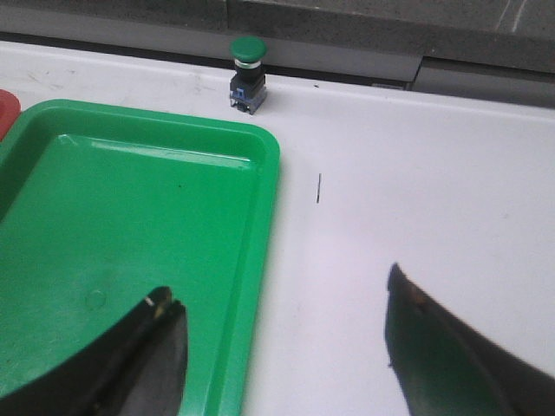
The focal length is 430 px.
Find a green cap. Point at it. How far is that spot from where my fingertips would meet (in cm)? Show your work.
Where the fingertips would meet: at (285, 315), depth ≈ 11.7 cm
Green cap: at (247, 49), depth ≈ 43.9 cm
Ahead = object depth - fingertip depth = 43.9 - 11.7 = 32.2 cm
Right of the fingertips ≈ -3.1 cm
Down from the fingertips ≈ -18.4 cm
Straight-line distance = sqrt(ahead^2 + right^2 + down^2) = sqrt(32.2^2 + (-3.1)^2 + (-18.4)^2) = 37.2 cm
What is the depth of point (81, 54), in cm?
53.3
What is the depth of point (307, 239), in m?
0.40
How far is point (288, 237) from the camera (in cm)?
39.5
